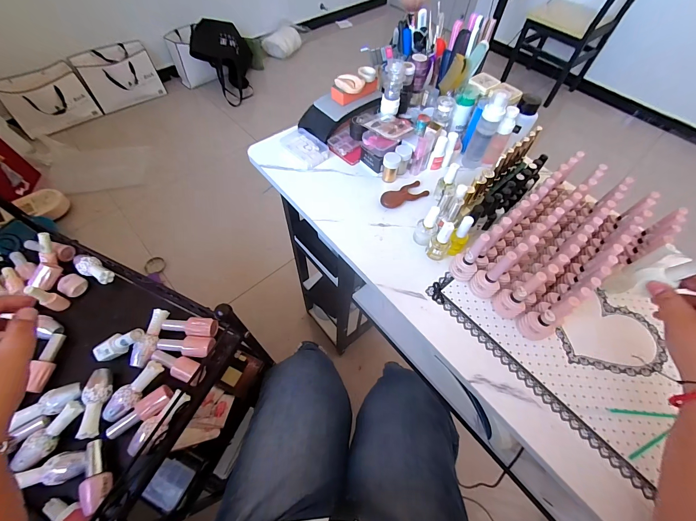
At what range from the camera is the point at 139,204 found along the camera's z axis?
1.419 m

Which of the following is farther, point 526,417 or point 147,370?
point 147,370

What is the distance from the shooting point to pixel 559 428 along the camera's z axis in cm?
36.4

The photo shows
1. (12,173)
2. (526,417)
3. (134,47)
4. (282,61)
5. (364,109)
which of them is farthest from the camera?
(282,61)

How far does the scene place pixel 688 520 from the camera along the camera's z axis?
27.5cm

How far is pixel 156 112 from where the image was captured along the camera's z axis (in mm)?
1841

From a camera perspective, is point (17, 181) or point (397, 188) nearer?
point (397, 188)

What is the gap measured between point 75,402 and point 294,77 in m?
2.350

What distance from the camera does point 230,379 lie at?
2.328 ft

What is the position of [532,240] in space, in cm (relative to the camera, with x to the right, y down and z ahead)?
(23.6, -2.6, 38.7)

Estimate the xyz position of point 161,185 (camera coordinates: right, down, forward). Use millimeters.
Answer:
(-902, -364, 1457)

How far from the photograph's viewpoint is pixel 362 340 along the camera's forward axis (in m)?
1.130

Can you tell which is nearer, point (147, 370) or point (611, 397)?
point (611, 397)

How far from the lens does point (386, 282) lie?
0.459 metres

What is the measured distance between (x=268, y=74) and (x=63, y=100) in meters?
1.165

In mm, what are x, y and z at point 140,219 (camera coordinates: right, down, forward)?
(-935, -183, 1361)

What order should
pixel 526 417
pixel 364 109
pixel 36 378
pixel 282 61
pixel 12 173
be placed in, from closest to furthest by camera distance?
1. pixel 526 417
2. pixel 36 378
3. pixel 364 109
4. pixel 12 173
5. pixel 282 61

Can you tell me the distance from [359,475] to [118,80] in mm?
2177

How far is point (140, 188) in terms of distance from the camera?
4.773ft

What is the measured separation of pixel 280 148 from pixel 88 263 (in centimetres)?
40.1

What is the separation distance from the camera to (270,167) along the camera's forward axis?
0.570 m

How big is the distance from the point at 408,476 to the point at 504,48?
2.537m

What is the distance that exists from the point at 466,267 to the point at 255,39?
7.508 ft
